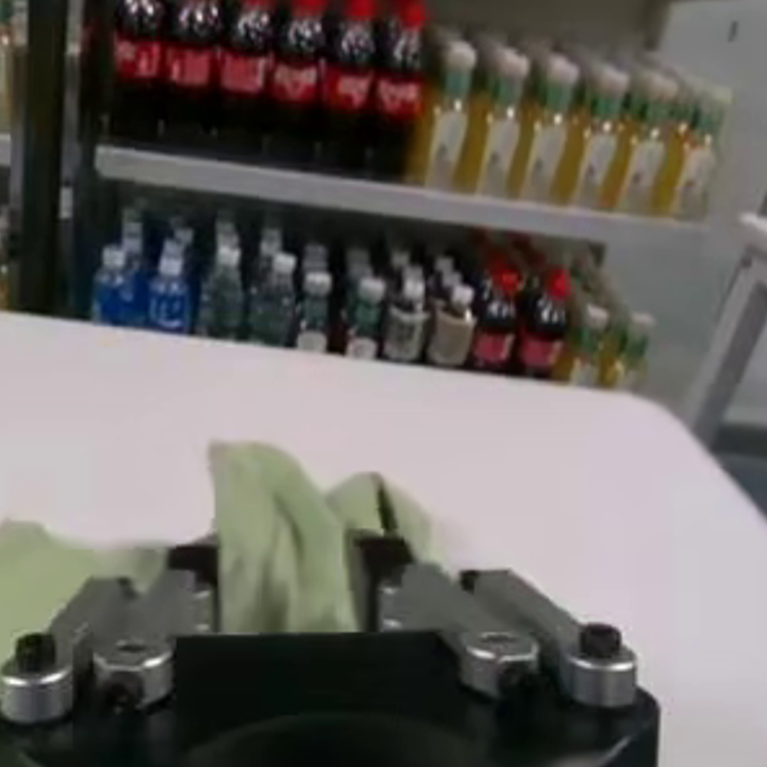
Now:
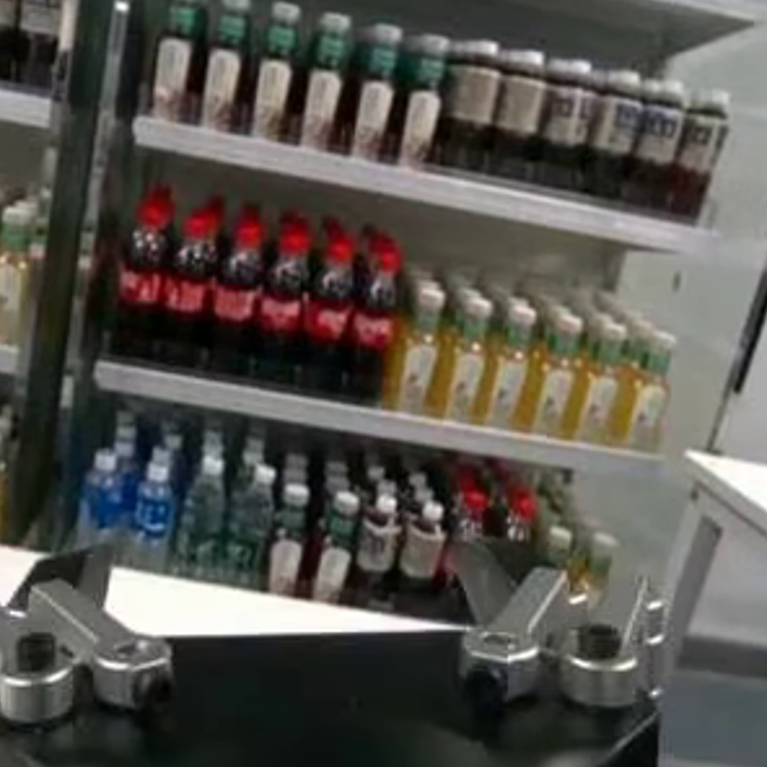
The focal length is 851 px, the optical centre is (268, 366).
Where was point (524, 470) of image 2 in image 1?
[557, 249]
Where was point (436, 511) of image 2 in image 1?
[465, 295]
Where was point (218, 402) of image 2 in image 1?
[231, 187]
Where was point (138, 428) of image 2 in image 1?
[146, 223]
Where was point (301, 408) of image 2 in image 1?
[321, 189]
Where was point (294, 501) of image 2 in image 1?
[315, 290]
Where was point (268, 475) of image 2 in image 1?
[287, 264]
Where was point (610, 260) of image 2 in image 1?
[652, 15]
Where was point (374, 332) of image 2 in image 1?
[400, 100]
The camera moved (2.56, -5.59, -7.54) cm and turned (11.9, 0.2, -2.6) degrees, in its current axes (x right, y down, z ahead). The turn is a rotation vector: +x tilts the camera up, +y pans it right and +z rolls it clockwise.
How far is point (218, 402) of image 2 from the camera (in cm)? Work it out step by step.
Match in image 1: (231, 187)
Lens distortion: small
Without the rotation = (231, 187) rotated by (-11.9, -0.2, 2.6) degrees = (233, 365)
Disparity in y = 365 - 402 = -37 px
Pixels from centre = 365 - 366 = -1 px
Depth = (focal length × move down - pixels from centre × move ahead) / disparity = (851 × (-5.59) - (-1) × (-7.54)) / (-37) = (-4757.09 - 7.54) / (-37) = -4764.63 / (-37) = 128.8 cm
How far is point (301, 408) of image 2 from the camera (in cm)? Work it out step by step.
Match in image 1: (321, 189)
Lens distortion: small
Without the rotation = (321, 189) rotated by (-11.9, -0.2, 2.6) degrees = (321, 371)
Disparity in y = 371 - 408 = -37 px
Pixels from centre = 371 - 366 = 5 px
Depth = (focal length × move down - pixels from centre × move ahead) / disparity = (851 × (-5.59) - 5 × (-7.54)) / (-37) = (-4757.09 - (-37.7)) / (-37) = -4719.39 / (-37) = 127.6 cm
